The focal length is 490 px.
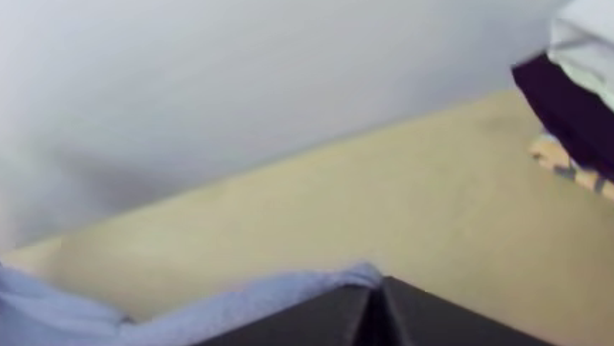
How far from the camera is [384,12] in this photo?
1.541ft

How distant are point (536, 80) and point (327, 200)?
210 mm

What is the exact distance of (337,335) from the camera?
0.217ft

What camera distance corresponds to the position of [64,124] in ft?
2.057

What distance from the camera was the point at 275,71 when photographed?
536mm

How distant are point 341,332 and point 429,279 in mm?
273

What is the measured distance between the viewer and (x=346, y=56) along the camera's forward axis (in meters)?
0.510

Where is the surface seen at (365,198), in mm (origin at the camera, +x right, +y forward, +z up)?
(49, 409, -22)

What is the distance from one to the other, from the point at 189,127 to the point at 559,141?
439 millimetres

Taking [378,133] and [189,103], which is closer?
[378,133]

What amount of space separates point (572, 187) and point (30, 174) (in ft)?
2.471

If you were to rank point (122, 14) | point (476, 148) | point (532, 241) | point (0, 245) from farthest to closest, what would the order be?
point (0, 245), point (122, 14), point (476, 148), point (532, 241)

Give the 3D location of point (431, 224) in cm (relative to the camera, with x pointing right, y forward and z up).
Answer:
(9.2, 35.5, -3.9)

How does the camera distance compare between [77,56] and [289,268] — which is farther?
[77,56]

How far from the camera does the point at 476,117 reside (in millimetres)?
409

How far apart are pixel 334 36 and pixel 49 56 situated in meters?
0.365

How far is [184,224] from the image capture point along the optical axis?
1.703ft

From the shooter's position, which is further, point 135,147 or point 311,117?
point 135,147

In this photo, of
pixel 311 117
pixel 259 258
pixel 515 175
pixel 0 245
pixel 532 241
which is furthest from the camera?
pixel 0 245

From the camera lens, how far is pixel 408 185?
15.54 inches

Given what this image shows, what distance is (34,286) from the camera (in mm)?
403

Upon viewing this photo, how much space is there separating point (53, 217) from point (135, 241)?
1.100 ft

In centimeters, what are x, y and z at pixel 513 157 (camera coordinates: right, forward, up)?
(16.0, 35.6, 1.2)
